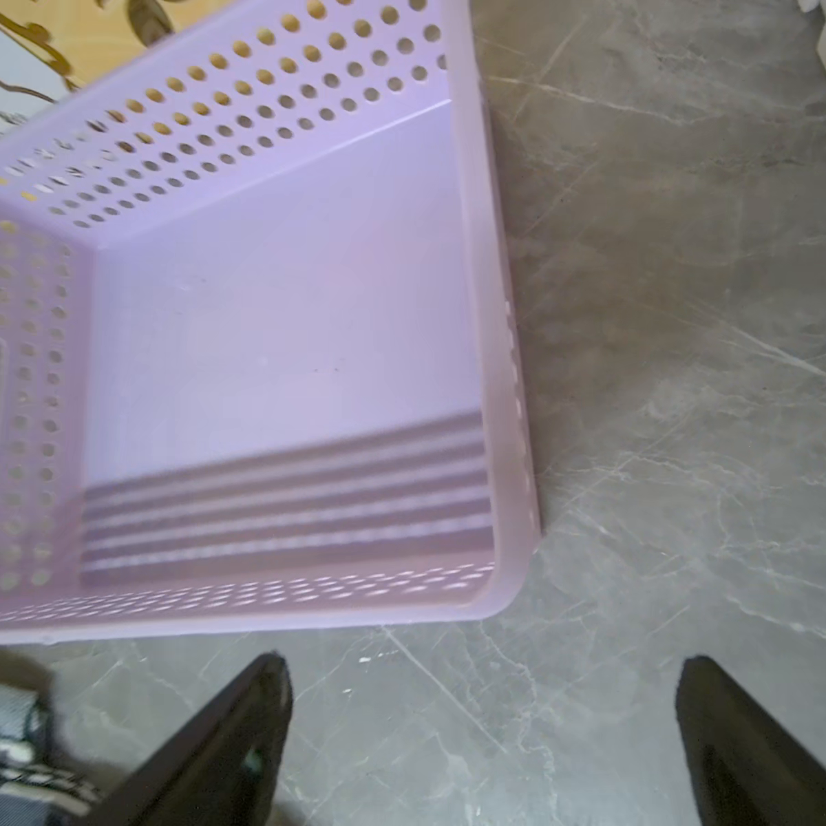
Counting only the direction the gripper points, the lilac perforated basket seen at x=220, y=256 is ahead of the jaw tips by 253 millimeters.
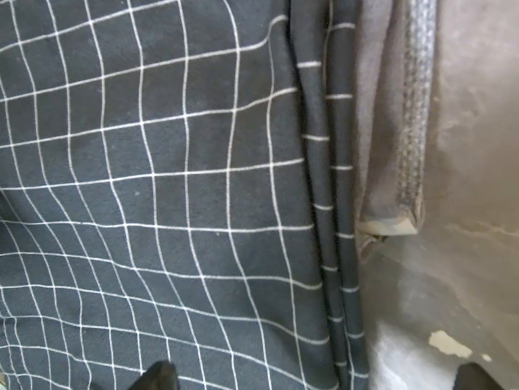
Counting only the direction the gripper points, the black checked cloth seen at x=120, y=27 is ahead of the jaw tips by 63 millimeters.
